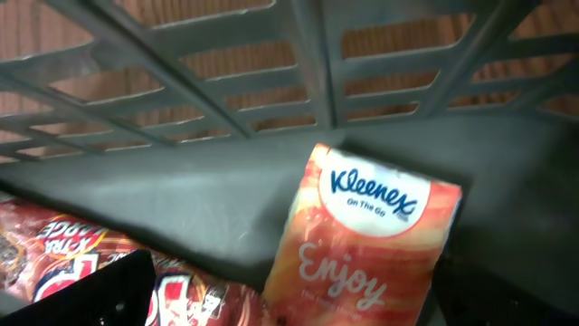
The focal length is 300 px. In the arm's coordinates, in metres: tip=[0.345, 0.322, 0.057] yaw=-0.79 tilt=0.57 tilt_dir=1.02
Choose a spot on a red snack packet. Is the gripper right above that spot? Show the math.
Red snack packet: at (57, 247)
Spot straight below the gripper: (293, 260)
Error right in the picture ≈ -0.110 m
Error up in the picture ≈ -0.003 m
Picture right, in the arm's axes = (cos(yaw), sin(yaw)) = (cos(-0.79), sin(-0.79)) = (0.704, -0.710)
Picture up, in the arm's axes = (-sin(yaw), cos(yaw)) = (0.710, 0.704)
Move = error right * picture right + error up * picture up = -0.110 * (0.704, -0.710) + (-0.003) * (0.710, 0.704) = (-0.080, 0.076) m
New position = tip + move = (0.345, 0.322) + (-0.080, 0.076) = (0.265, 0.398) m
Distance to move = sqrt((-0.080)^2 + 0.076^2) = 0.110 m
Lined up (within 0.02 m)? 0.110 >= 0.02, so no
